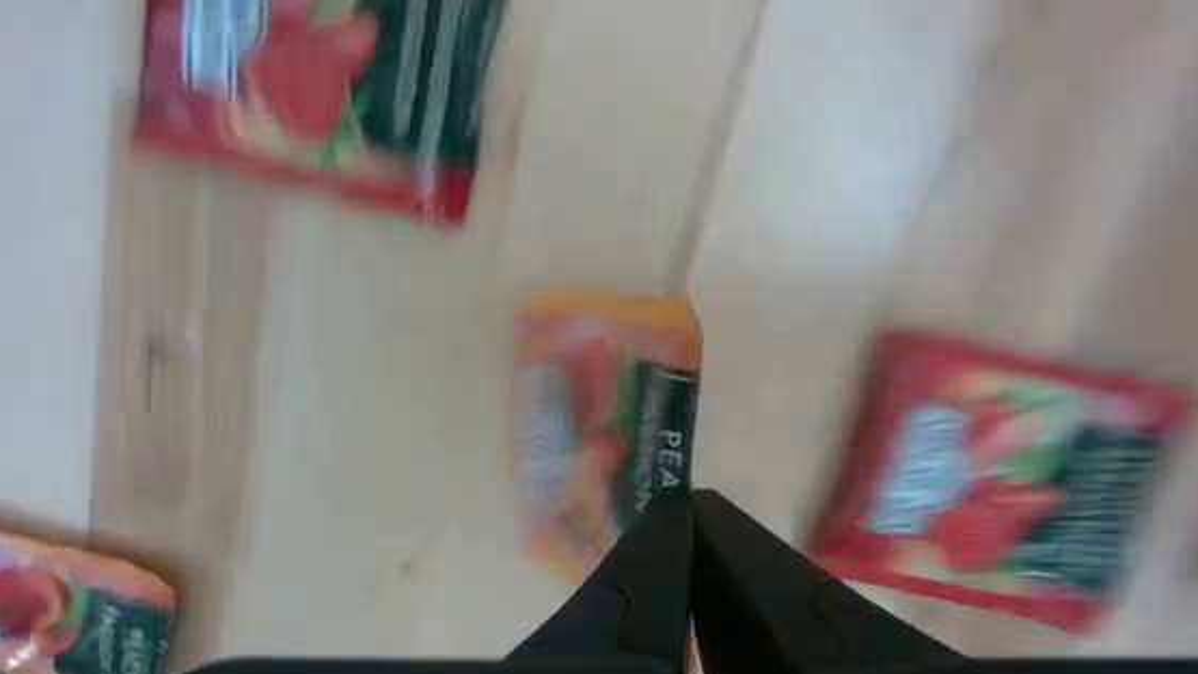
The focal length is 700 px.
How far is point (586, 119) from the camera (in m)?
0.148
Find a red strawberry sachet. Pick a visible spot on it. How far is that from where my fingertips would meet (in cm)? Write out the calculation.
Where the fingertips would meet: pixel (685, 512), depth ≈ 10.9 cm
Red strawberry sachet: pixel (1009, 448), depth ≈ 16.1 cm
Ahead = object depth - fingertip depth = 16.1 - 10.9 = 5.2 cm
Right of the fingertips ≈ 8.0 cm
Down from the fingertips ≈ -0.6 cm
Straight-line distance = √(ahead² + right² + down²) = √(5.2² + 8.0² + (-0.6)²) = 9.6 cm
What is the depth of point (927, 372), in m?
0.158
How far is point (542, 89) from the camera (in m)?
0.146
